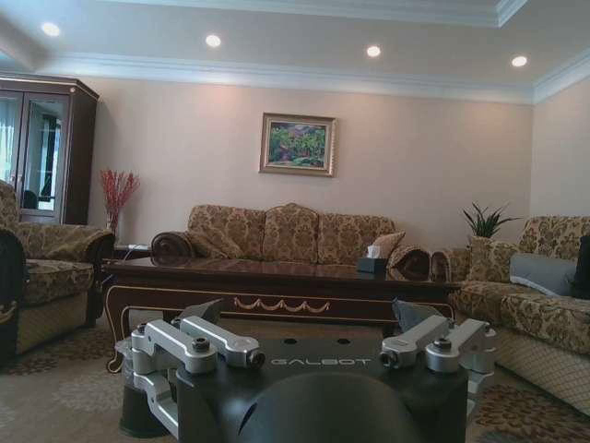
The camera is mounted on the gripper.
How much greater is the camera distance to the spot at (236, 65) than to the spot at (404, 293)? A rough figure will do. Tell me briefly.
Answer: Around 216 centimetres deeper.
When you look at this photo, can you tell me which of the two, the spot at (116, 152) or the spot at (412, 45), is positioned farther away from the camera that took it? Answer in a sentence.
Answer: That would be the spot at (116, 152).
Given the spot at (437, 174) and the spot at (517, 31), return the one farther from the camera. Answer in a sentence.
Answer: The spot at (437, 174) is the farther one.
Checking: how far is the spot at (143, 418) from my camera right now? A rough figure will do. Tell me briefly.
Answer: Depth: 118 centimetres.
